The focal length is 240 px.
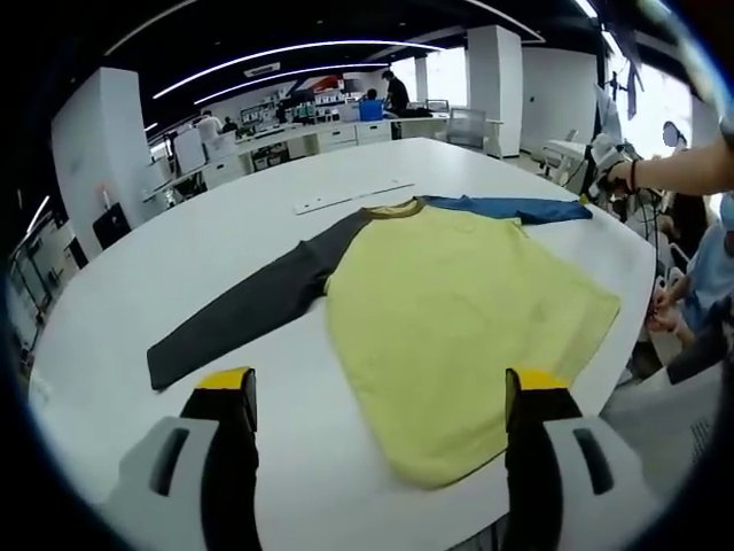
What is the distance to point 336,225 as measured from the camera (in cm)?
41.8

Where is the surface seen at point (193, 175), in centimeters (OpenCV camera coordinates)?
(-167.2, -85.6, 159.2)

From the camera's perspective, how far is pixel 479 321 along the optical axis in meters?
0.24

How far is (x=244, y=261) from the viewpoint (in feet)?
1.21

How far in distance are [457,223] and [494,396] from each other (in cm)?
29.4

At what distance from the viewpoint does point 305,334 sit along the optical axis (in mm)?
250

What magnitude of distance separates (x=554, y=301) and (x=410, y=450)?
24.2 centimetres

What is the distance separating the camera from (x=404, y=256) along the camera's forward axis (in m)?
0.33

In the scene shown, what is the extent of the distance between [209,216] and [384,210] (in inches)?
20.81

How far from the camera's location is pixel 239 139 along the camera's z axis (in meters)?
3.80

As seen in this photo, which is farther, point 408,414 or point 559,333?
point 559,333

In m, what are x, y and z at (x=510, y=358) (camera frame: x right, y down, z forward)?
(0.130, 0.087, 0.200)

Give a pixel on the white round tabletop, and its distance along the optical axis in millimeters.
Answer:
[172, 264], 393 millimeters

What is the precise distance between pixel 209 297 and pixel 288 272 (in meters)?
0.14

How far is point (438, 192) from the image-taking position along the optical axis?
0.52 m

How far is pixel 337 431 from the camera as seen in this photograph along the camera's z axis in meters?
0.17

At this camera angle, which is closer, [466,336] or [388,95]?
[466,336]

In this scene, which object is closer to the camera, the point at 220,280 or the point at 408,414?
the point at 408,414
